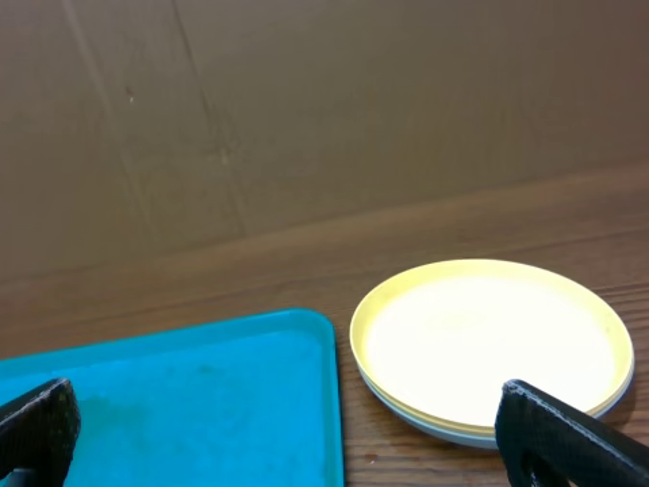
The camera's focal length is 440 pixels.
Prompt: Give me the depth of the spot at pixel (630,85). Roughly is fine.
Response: 54 centimetres

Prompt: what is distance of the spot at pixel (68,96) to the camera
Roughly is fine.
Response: 56 centimetres

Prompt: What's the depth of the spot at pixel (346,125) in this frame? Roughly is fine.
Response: 57 centimetres

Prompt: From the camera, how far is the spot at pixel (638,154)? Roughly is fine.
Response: 58 centimetres

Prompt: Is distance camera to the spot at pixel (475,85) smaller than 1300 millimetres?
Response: yes

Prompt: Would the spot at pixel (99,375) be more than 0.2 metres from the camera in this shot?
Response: yes

